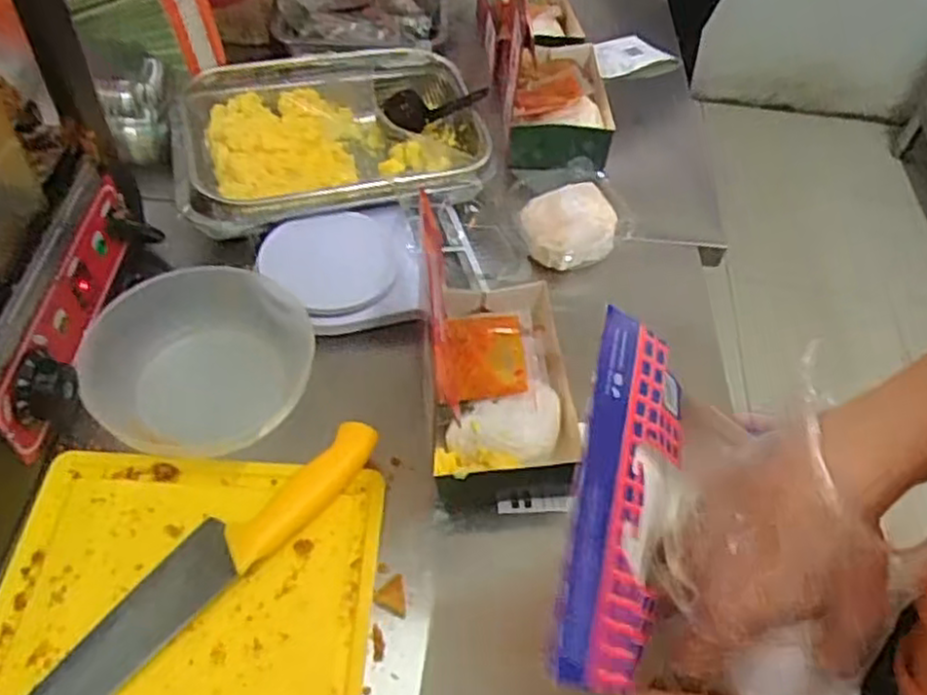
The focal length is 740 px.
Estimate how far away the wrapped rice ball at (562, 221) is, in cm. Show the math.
Edges: (519, 222), (618, 222)
True size ≈ 9.6 cm
Size in pixels = 618 - 519 = 99 px
Distance from the camera = focal length × true size / size in pixels = 740 × 9.6 / 99 = 71.8 cm
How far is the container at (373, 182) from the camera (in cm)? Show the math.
Edges: (174, 175), (487, 124)
True size ≈ 32.9 cm
Size in pixels = √((487 - 174)² + (175 - 124)²) = 317 px
Distance from the camera = focal length × true size / size in pixels = 740 × 32.9 / 317 = 76.8 cm
